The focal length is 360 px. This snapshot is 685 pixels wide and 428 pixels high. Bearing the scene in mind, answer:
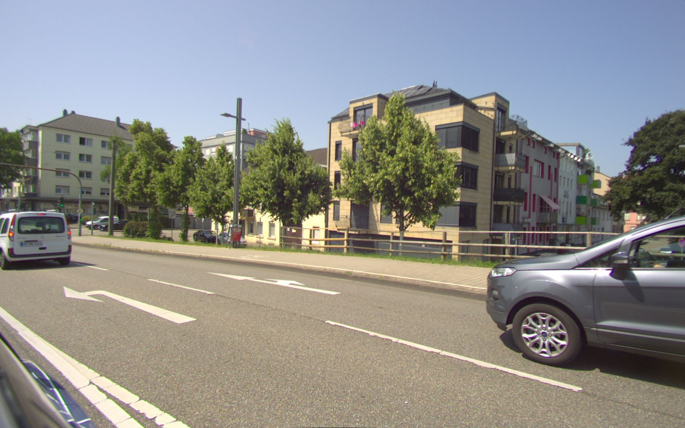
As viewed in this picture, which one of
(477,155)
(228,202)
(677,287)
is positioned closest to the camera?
(677,287)

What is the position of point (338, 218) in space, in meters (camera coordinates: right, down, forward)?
(0.13, 0.54, 32.25)

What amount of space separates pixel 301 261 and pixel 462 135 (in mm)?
17146

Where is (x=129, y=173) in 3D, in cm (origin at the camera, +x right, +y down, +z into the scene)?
(-2069, -384, 3540)

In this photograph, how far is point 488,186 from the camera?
2754 cm

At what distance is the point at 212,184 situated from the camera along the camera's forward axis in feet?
82.5

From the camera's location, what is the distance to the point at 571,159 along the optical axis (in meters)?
46.1

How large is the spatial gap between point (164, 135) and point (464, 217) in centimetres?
2953

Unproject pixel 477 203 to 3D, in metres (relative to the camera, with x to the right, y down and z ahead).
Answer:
(10.34, -0.69, 26.21)

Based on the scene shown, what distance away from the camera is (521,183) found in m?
32.4

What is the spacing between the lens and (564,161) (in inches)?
1748

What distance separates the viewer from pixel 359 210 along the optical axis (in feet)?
100

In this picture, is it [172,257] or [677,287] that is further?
[172,257]

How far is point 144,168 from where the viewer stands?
33.6 meters

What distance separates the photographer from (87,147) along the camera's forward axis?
6359 centimetres

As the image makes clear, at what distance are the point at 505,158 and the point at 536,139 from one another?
1062 cm

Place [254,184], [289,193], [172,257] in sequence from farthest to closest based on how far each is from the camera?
[254,184] > [289,193] > [172,257]

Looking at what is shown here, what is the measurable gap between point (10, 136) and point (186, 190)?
4493 cm

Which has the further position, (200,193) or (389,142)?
(200,193)

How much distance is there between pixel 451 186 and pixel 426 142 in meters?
2.01

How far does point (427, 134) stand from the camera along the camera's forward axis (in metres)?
14.8

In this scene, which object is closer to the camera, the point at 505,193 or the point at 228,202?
the point at 228,202

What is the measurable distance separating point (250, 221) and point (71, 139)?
141 ft
